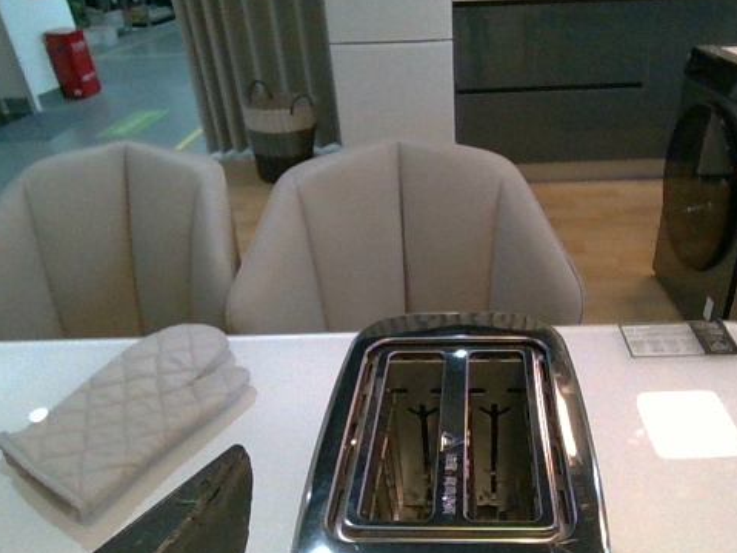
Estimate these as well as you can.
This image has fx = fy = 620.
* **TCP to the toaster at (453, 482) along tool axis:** 15.6 cm
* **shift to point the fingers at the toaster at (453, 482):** left by 0.8 cm, down by 15.2 cm
